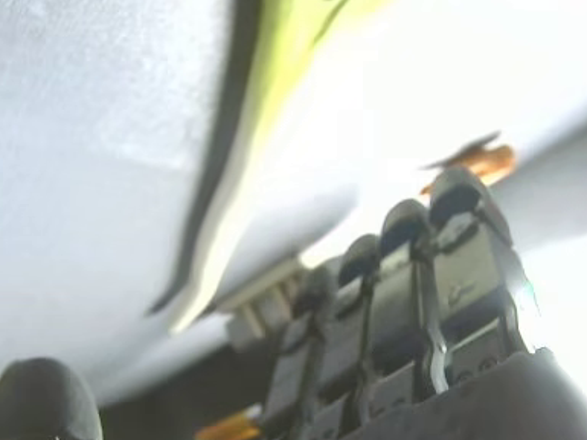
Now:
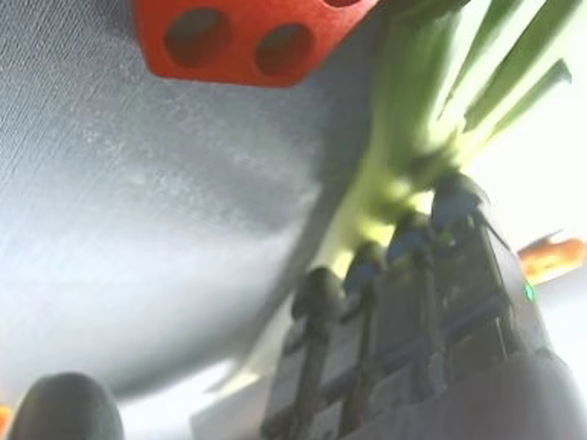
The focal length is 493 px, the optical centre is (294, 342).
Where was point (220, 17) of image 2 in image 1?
out of view
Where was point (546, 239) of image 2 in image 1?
[480, 146]
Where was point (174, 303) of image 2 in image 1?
[100, 183]
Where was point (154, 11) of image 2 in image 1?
out of view
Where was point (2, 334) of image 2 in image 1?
out of view
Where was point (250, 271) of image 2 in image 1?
[176, 148]
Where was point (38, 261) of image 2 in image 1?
out of view
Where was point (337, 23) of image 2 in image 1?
out of view
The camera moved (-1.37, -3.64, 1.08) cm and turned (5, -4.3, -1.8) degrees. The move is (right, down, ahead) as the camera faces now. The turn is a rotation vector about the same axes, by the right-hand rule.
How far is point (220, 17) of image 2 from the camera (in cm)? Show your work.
In image 1: out of view, so can't triangulate
Depth ≈ 9.3 cm
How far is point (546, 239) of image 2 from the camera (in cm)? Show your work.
In image 1: (480, 146)
Lens distortion: small
With the camera's turn undone = (480, 146) rotated by (-5, 4.3, 1.8) degrees = (523, 195)
Parallax in y = 195 - 239 = -44 px
Pixels from centre = 195 - 342 = -147 px
Depth = (focal length * move down - pixels from centre * move ahead) / parallax = (493 * (-3.64) - (-147) * 1.08) / (-44) = (-1794.52 - (-158.76)) / (-44) = -1635.76 / (-44) = 37.2 cm
